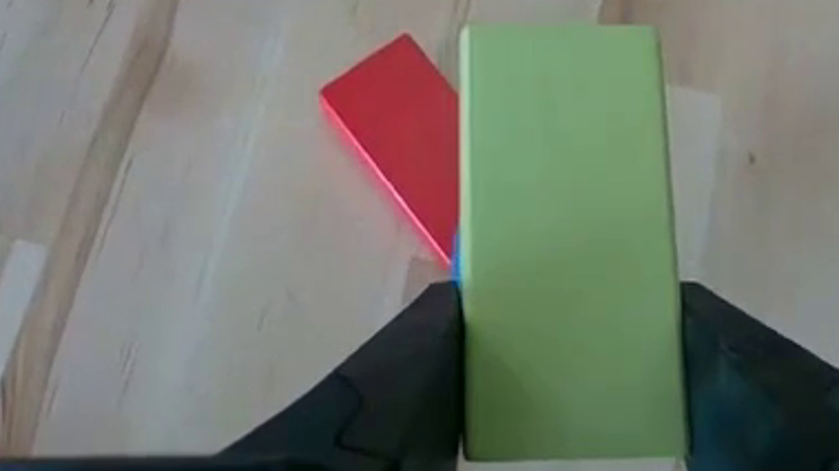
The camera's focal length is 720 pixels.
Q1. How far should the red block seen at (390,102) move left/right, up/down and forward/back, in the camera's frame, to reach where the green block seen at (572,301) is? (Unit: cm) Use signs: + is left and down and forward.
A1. [-4.0, +3.9, -9.9]

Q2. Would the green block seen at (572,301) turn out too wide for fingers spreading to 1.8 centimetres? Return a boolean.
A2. True

